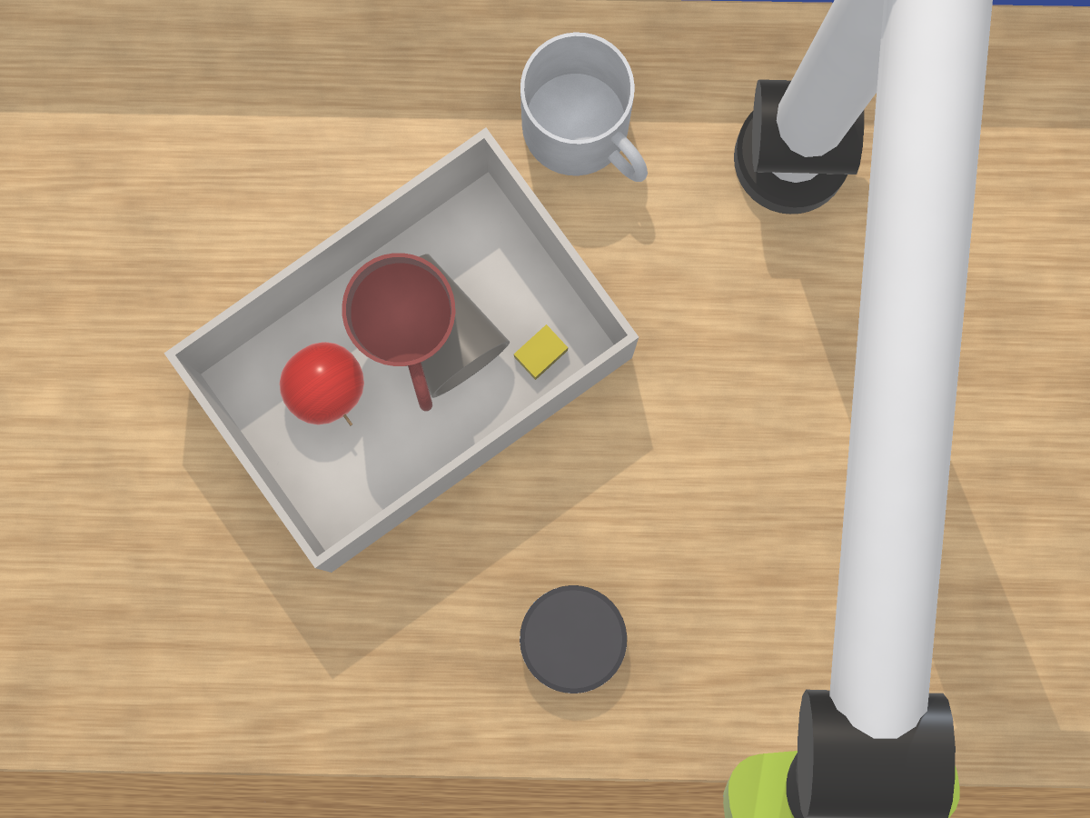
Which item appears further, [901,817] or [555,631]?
[555,631]

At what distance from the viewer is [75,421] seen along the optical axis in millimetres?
1673

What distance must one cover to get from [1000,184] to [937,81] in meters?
0.686

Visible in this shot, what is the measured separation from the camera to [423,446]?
1667 millimetres

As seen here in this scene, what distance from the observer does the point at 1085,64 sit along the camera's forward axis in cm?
170.5

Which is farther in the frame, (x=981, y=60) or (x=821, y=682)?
(x=821, y=682)

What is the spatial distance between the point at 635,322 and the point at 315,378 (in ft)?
0.881

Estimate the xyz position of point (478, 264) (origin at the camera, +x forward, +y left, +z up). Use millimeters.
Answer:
(1684, 55, 119)

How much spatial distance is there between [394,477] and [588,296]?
0.709 ft

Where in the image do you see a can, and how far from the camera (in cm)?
(573, 639), 161.9 cm

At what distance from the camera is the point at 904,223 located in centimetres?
105.4

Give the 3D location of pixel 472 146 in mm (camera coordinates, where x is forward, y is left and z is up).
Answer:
(1577, 55, 201)

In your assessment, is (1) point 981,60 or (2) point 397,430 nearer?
(1) point 981,60

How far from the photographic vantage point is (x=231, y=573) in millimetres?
1659

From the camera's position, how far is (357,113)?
5.578 ft

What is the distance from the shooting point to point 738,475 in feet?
5.472

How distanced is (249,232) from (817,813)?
772mm

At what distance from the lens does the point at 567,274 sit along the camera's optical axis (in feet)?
5.427
